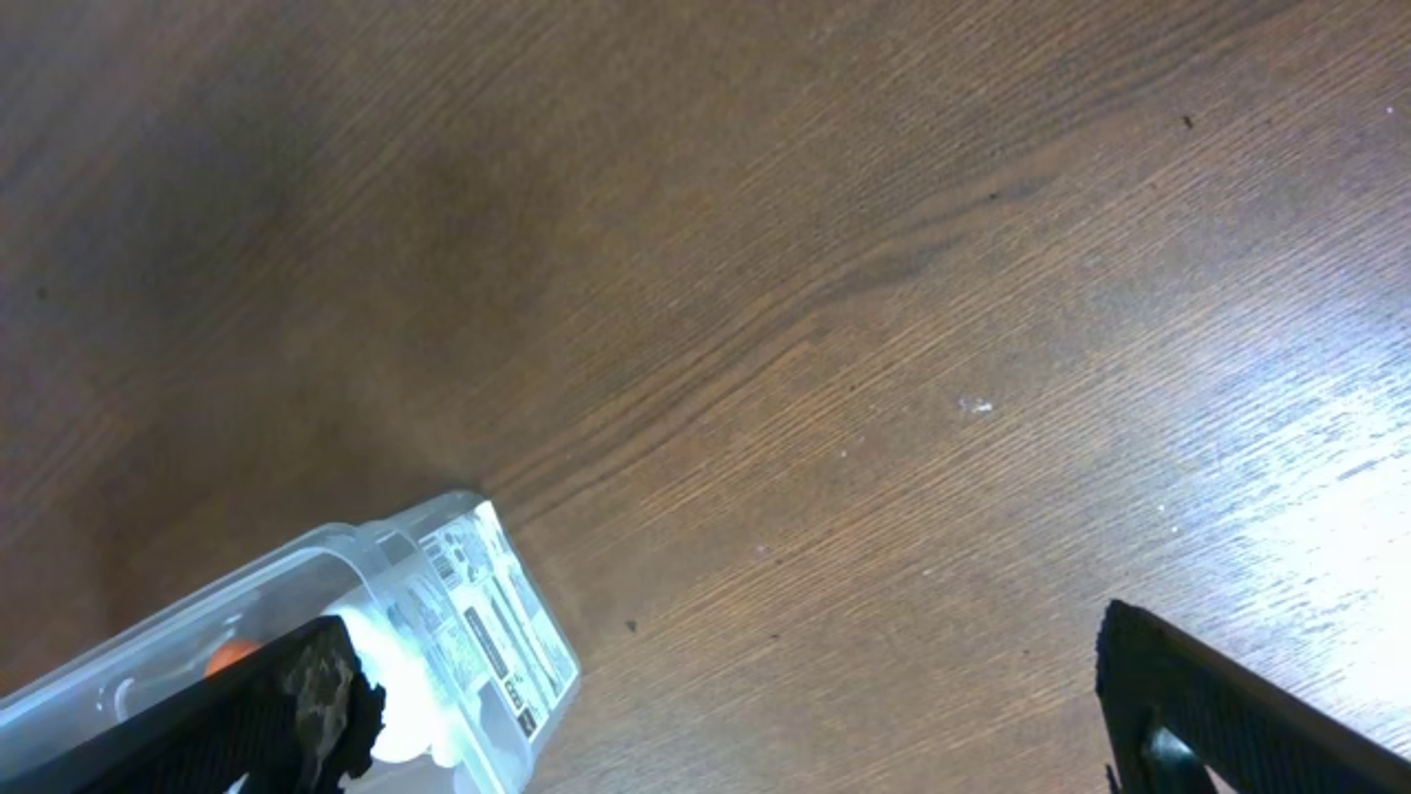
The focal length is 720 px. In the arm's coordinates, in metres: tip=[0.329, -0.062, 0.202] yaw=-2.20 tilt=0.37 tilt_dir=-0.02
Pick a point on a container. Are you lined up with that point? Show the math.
Container: at (413, 574)
Where the gripper would land: (810, 414)
Gap right in the image ≈ -0.139 m
Gap up in the image ≈ -0.053 m
Image right, in the arm's axes = (cos(yaw), sin(yaw)) = (cos(-2.20), sin(-2.20)) = (-0.589, -0.808)
Image up, in the arm's axes = (-sin(yaw), cos(yaw)) = (0.808, -0.589)
Move = gap right × image right + gap up × image up = -0.139 × (-0.589, -0.808) + (-0.053) × (0.808, -0.589) = (0.039, 0.144) m
Target = tip + move = (0.329, -0.062) + (0.039, 0.144) = (0.368, 0.082) m
Length of the move = √(0.039² + 0.144²) = 0.149 m
Lined up (within 0.02 m)? 0.149 ≥ 0.02, so no
